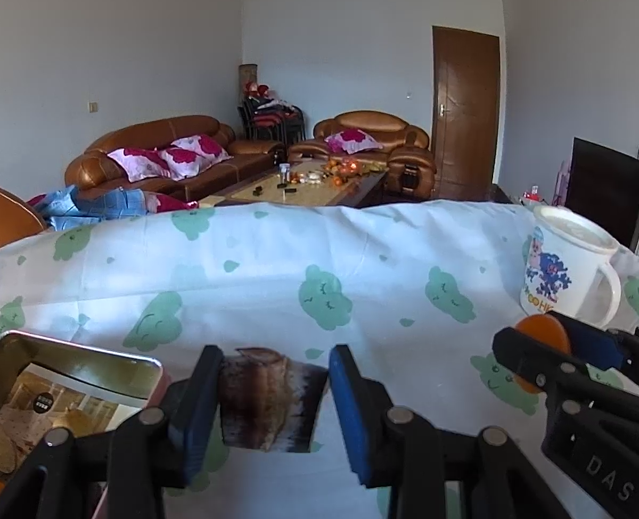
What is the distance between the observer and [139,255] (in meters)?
0.272

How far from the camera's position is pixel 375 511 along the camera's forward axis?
126 mm

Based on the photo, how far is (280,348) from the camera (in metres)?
0.235

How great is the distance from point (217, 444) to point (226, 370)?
0.090 m

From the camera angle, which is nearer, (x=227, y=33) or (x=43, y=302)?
(x=43, y=302)

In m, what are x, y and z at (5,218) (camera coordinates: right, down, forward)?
(-1.091, -0.164, 0.736)

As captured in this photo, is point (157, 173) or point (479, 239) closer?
point (479, 239)

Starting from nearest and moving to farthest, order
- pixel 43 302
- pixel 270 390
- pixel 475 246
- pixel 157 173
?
pixel 270 390 < pixel 43 302 < pixel 475 246 < pixel 157 173

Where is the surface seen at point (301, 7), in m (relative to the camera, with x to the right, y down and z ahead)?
(-0.111, -3.411, 3.421)

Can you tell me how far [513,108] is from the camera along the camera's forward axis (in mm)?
3113

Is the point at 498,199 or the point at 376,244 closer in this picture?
the point at 376,244

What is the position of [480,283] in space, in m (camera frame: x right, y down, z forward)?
(0.172, 0.023, 0.315)

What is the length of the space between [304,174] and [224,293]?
1810mm

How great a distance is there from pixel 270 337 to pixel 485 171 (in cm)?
440.5

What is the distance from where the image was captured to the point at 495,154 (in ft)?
12.080

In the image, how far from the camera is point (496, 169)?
375.5 centimetres

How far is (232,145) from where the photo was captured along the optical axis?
3.339 meters

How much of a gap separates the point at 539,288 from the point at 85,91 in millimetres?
3045

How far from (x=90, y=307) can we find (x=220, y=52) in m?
4.345

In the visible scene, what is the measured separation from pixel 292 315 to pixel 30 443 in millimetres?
230

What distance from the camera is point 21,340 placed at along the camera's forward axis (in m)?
0.156

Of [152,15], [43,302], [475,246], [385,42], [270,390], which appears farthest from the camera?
[385,42]

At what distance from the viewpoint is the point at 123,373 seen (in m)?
0.159
